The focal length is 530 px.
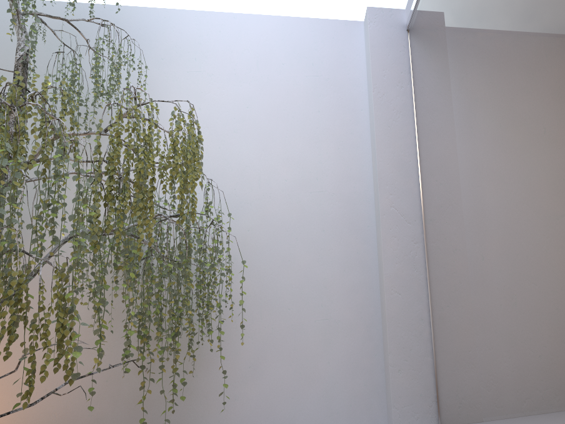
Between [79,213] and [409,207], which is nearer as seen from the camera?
[79,213]

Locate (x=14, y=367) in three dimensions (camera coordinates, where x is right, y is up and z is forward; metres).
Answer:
(-1.45, -0.89, 3.43)

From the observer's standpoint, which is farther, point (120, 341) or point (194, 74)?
point (194, 74)

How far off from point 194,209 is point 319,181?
111 cm

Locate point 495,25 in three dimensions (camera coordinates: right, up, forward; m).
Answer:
(0.88, 0.80, 2.16)

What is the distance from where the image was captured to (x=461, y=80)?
262cm

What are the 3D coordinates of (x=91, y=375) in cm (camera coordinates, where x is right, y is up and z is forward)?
(-106, -96, 340)

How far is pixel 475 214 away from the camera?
94.9 inches

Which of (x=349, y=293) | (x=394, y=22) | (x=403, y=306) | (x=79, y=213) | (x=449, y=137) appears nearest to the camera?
(x=79, y=213)

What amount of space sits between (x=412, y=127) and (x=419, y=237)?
0.79 m

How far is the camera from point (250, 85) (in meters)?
3.93

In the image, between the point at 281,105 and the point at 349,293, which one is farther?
the point at 281,105

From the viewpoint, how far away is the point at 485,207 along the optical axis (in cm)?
227

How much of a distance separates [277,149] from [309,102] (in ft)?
1.37

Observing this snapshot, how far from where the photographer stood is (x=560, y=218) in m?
1.58

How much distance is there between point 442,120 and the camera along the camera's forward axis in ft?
9.71

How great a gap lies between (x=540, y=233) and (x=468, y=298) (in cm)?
87

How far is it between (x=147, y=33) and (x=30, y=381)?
8.75 ft

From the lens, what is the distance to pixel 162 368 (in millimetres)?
2762

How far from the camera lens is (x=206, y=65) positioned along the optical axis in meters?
3.97

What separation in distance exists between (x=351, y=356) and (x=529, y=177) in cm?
195

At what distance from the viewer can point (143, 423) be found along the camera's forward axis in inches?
113

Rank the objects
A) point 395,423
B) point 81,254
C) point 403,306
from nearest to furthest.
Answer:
point 81,254, point 395,423, point 403,306
